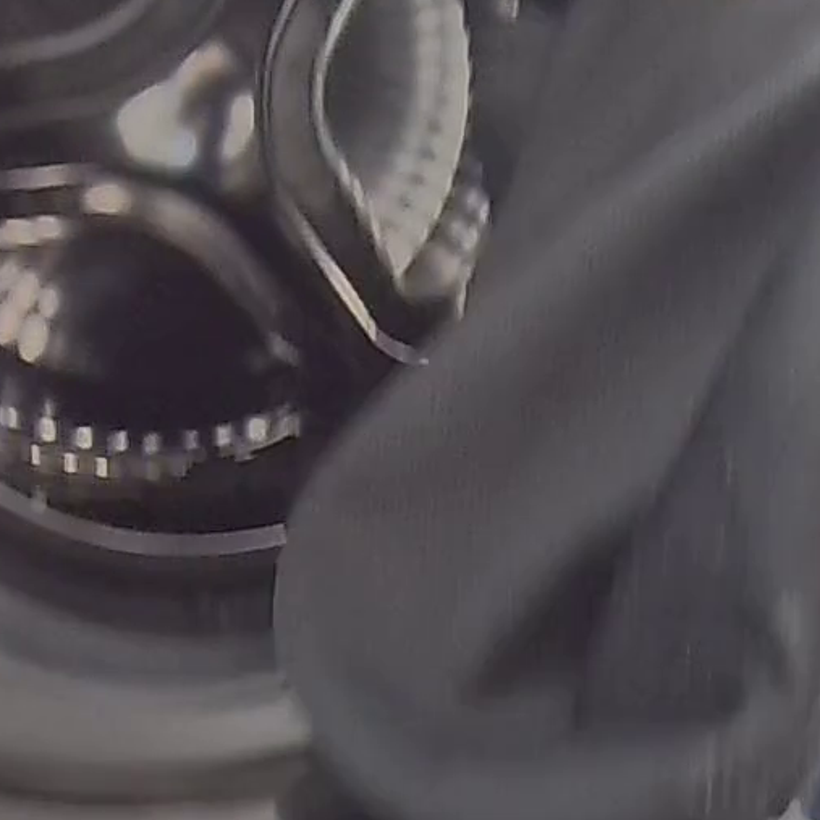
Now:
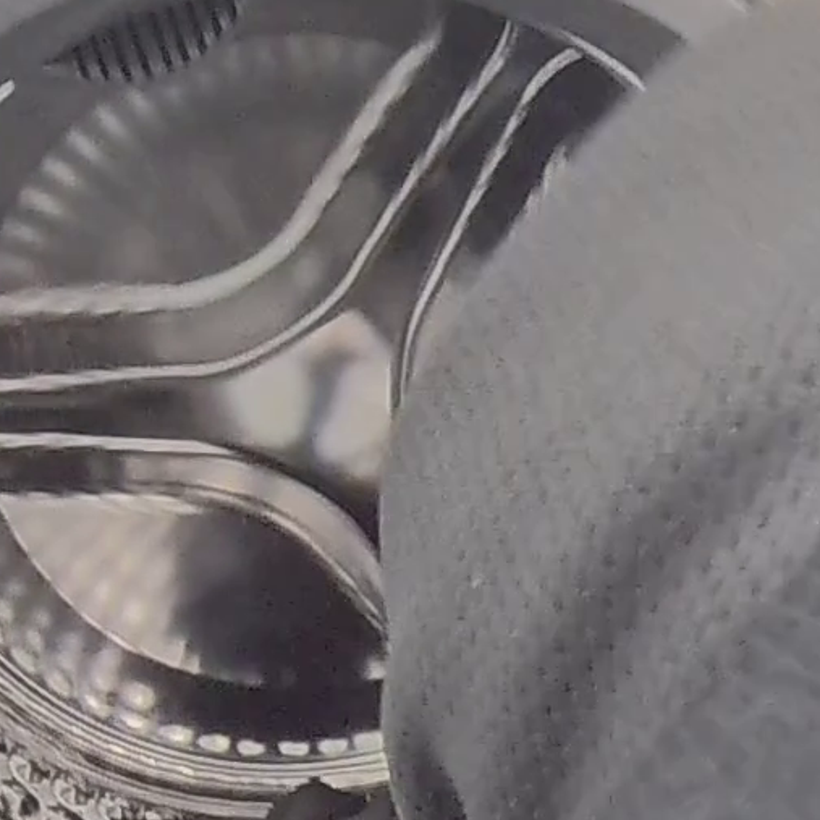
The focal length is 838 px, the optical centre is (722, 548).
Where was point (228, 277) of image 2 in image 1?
[104, 24]
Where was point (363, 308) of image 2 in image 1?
[225, 35]
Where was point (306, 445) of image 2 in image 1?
[188, 167]
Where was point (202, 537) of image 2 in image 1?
[90, 258]
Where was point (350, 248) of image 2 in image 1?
out of view
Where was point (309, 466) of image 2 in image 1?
[186, 180]
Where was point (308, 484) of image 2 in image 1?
[185, 196]
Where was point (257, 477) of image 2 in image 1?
[137, 194]
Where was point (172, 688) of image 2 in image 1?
[78, 395]
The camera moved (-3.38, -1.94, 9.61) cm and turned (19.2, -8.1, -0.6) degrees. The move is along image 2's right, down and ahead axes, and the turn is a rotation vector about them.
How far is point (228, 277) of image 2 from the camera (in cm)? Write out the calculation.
Same point in image 1: (104, 24)
Lens distortion: too large to triangulate
Depth ~ 35.1 cm
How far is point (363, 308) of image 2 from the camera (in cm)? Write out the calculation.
Same point in image 1: (225, 35)
Lens distortion: too large to triangulate
Depth ~ 38.2 cm
